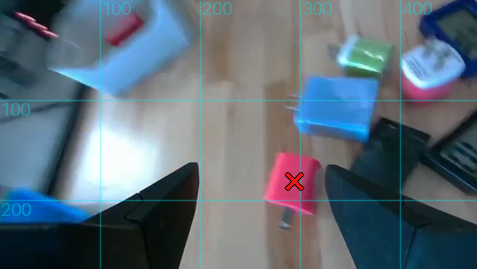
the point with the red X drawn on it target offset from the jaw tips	Right 29 millimetres, down 35 millimetres and forward 55 millimetres
